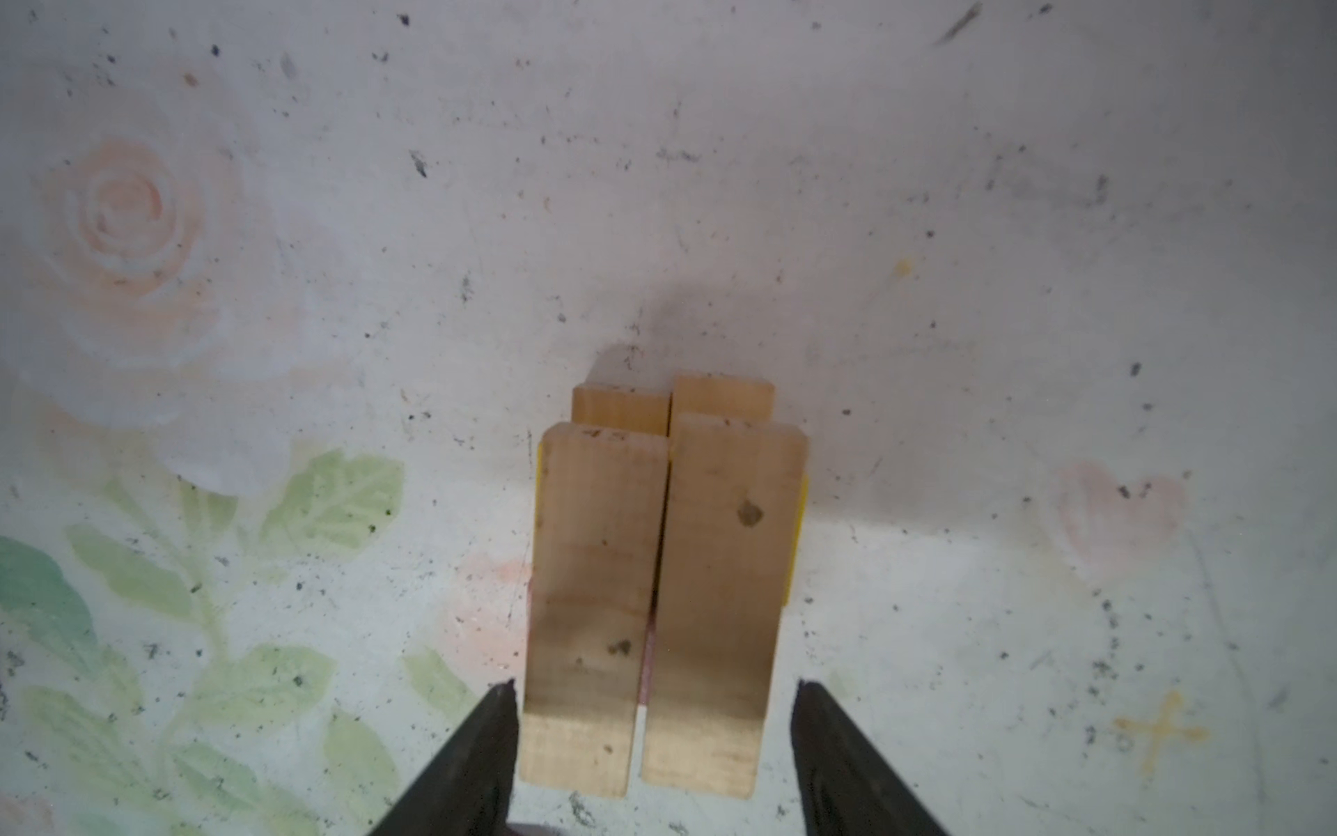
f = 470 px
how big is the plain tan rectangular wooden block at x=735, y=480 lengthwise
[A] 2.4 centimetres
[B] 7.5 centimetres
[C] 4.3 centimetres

B

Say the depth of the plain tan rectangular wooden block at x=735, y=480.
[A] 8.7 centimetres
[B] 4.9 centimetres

A

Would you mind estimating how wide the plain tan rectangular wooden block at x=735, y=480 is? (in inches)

0.9 inches

